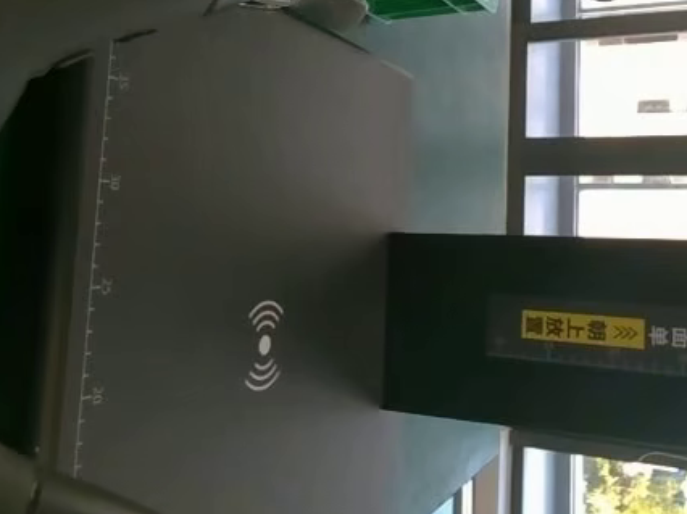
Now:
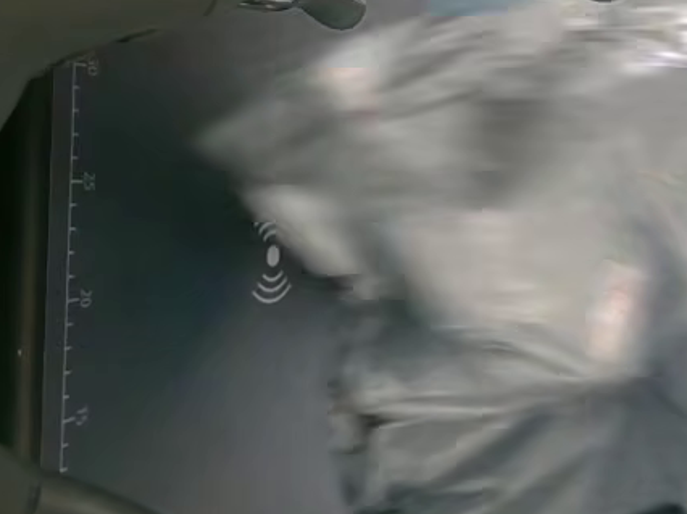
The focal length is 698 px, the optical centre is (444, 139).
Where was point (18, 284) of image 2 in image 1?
[38, 387]
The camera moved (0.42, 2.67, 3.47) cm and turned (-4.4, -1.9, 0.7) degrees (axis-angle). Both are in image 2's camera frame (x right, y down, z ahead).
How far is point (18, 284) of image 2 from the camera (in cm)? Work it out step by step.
In image 1: (38, 387)
Lens distortion: small
Without the rotation = (38, 387) rotated by (4.4, 1.9, -0.7) degrees = (80, 329)
Shift in x = 80 - 18 = 62 px
Pixels from centre = 80 - 444 = -364 px
Depth = (focal length × move right - pixels from centre × move ahead) / shift = (698 × 0.42 - (-364) × 3.47) / 62 = (293.16 - (-1263.08)) / 62 = 1556.24 / 62 = 25.1 cm
